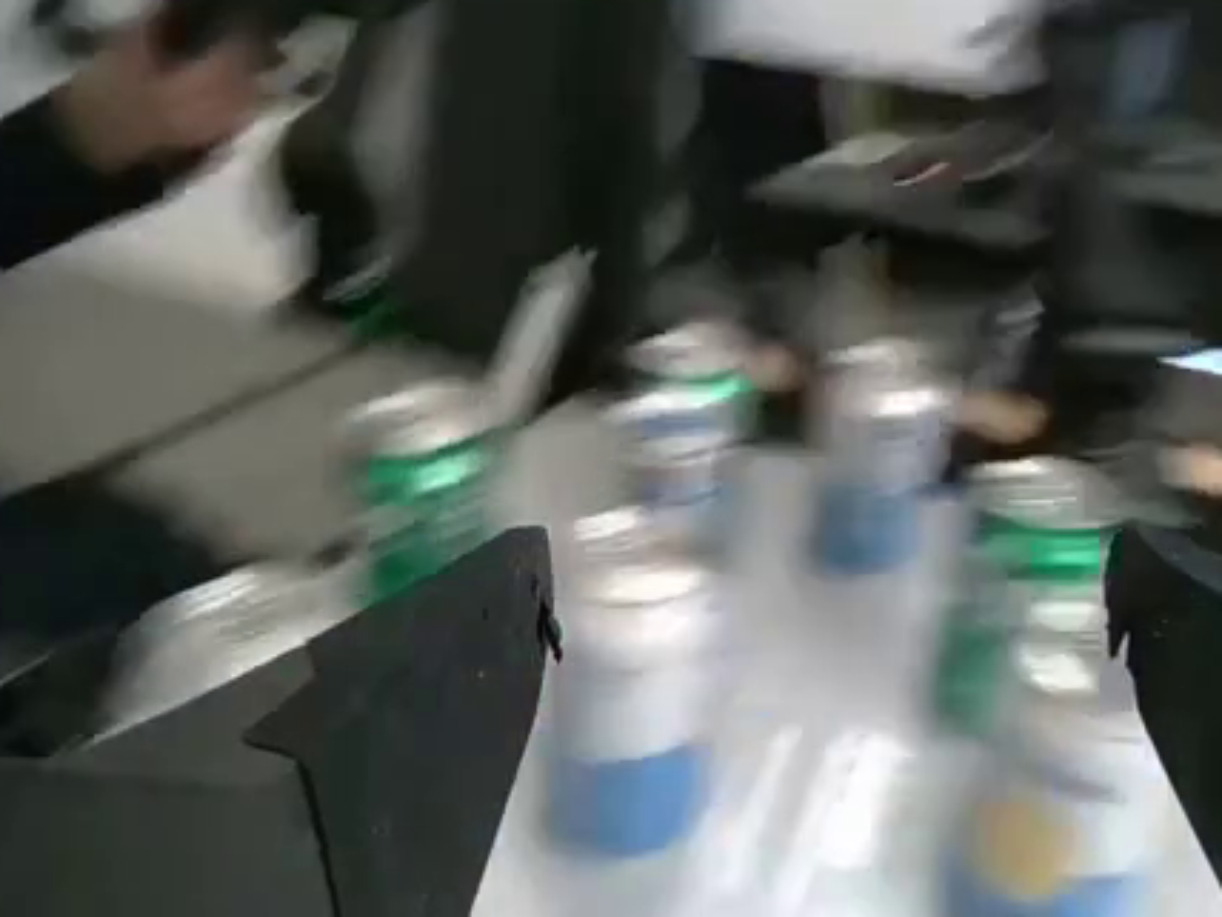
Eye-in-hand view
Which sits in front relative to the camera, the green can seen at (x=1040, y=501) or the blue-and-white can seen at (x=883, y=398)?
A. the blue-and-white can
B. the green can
B. the green can
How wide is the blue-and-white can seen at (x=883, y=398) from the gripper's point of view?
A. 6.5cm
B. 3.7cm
A. 6.5cm
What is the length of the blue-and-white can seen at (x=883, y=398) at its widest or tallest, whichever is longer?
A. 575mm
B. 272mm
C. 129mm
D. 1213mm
C. 129mm
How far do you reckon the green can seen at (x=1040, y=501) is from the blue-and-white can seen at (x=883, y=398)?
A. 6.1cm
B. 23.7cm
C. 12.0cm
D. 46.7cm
C. 12.0cm
